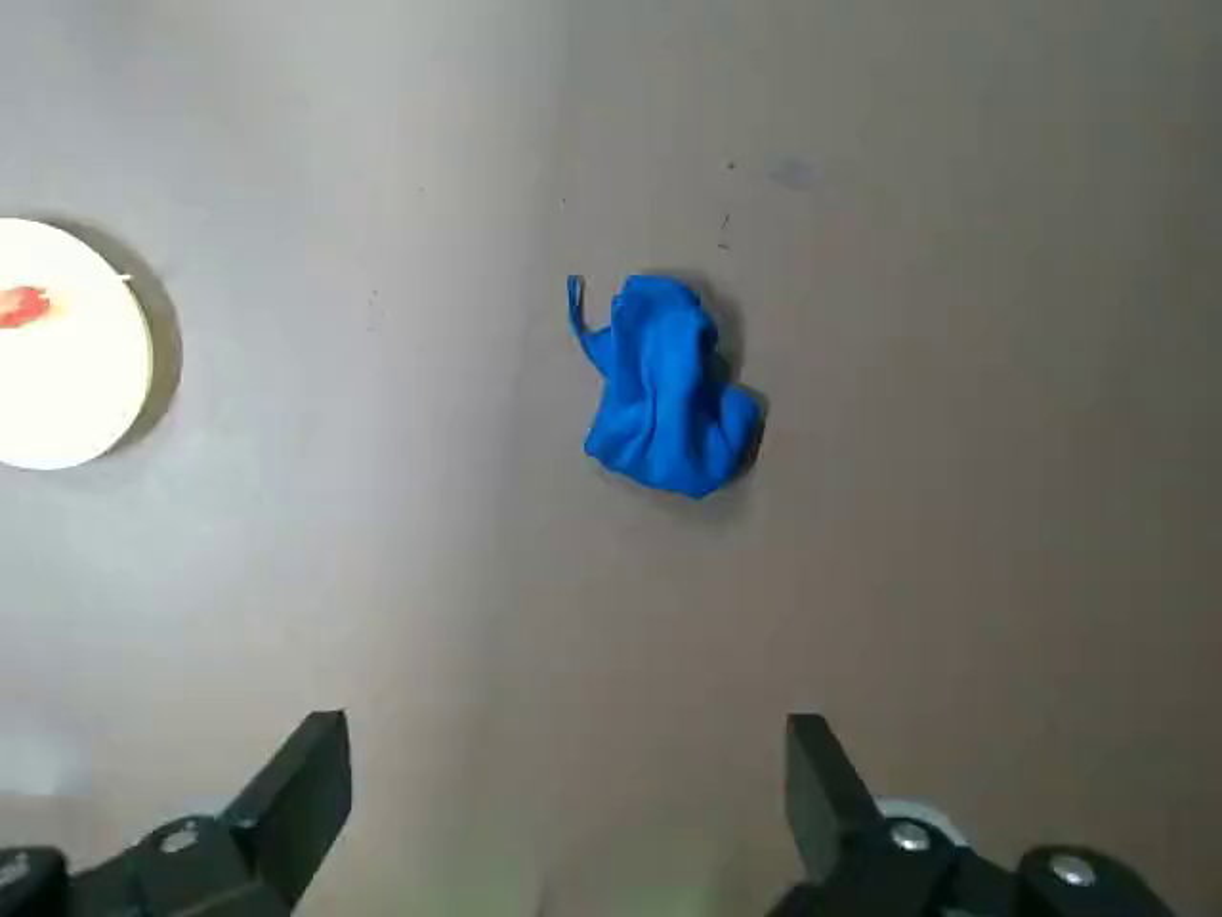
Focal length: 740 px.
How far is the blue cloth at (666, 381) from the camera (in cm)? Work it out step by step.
Real span ≈ 15.3 cm
Edges: (654, 275), (679, 492)
Span in pixels = √((679 − 654)² + (492 − 275)²) = 218 px
Distance from the camera = focal length × real span / span in pixels = 740 × 15.3 / 218 = 51.9 cm
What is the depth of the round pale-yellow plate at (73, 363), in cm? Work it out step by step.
Real span ≈ 16.7 cm
Edges: (76, 239), (76, 465)
Span in pixels = 465 − 239 = 226 px
Distance from the camera = focal length × real span / span in pixels = 740 × 16.7 / 226 = 54.7 cm
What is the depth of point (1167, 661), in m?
0.579
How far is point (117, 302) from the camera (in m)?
0.540
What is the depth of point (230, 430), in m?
0.568
